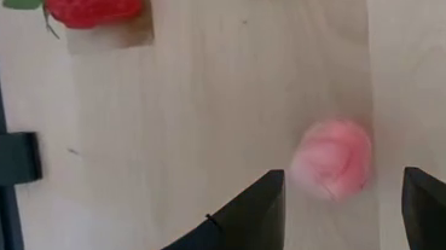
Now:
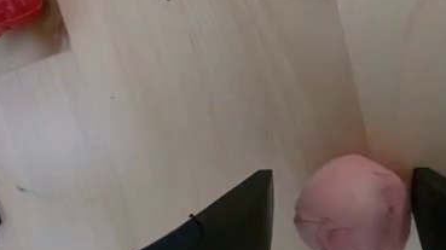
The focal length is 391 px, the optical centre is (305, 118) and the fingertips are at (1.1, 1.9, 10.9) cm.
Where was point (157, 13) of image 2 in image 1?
[234, 31]
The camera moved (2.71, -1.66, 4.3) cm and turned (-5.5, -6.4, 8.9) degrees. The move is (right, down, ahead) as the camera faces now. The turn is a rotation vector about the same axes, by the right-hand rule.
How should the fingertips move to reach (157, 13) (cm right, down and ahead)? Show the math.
Match in image 1: (234, 31)
Lens distortion: small
Corrected for the turn = (234, 31) rotated by (5.5, 6.4, -8.9) degrees = (261, 1)
Disparity in x = 261 - 157 = 104 px
Pixels from centre = 261 - 305 = -44 px
Depth = (focal length * move right - pixels from centre * move ahead) / disparity = (391 * 2.71 - (-44) * 4.3) / 104 = (1059.61 - (-189.2)) / 104 = 1248.81 / 104 = 12.0 cm
Right of the camera = (x - centre x) * depth / focal length = (157 - 305) * 12.0 / 391 = -4.5 cm
Down from the camera = (y - centre y) * depth / focal length = (13 - 118) * 12.0 / 391 = -3.2 cm
From the fingertips = (right, down, depth) - fingertips = (-4.5, -3.2, 12.0) - (1.1, 1.9, 10.9) = (-5.6, -5.1, 1.1) cm
If I closed now, would that point be between the fingertips? no
